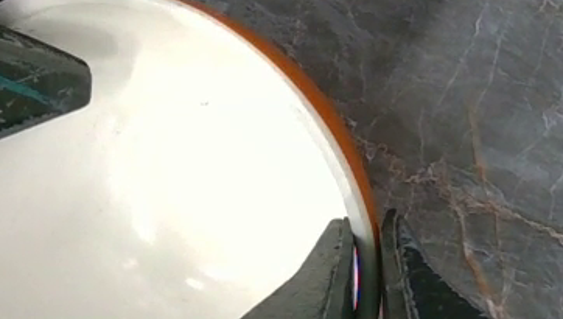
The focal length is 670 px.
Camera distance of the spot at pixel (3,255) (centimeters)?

18.4 centimeters.

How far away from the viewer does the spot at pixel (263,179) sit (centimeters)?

17.6 centimeters.

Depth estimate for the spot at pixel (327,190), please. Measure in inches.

6.4 inches.

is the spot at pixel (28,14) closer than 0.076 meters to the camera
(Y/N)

N.

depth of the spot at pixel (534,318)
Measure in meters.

0.182 meters.

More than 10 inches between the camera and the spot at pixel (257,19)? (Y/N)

N.

